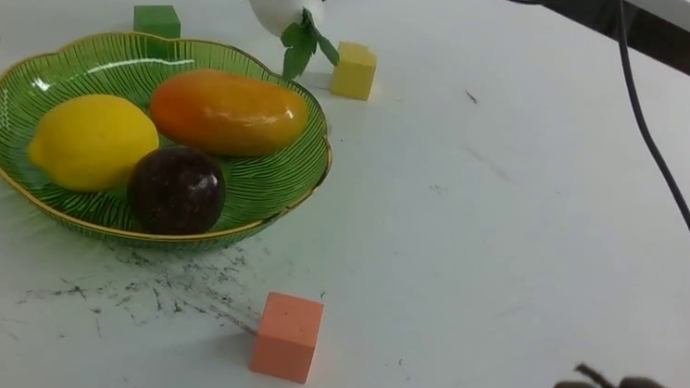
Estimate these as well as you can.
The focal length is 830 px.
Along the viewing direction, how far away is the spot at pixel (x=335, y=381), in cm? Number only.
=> 48.8
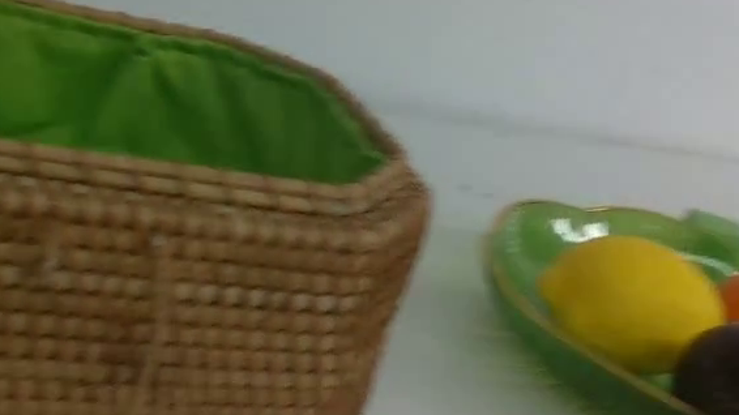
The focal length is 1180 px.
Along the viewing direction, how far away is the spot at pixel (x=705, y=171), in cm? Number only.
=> 98.0
